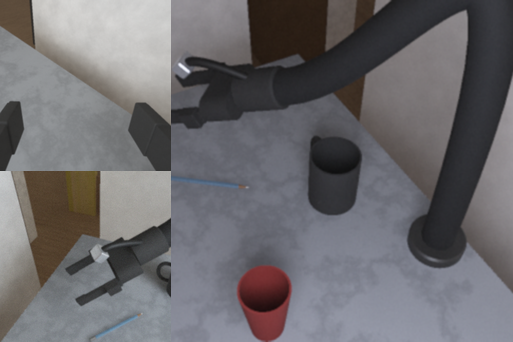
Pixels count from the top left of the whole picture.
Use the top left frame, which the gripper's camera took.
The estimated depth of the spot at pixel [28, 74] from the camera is 25 cm.
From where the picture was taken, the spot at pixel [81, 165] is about 17 cm away.
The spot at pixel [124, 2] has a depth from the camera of 41 cm.
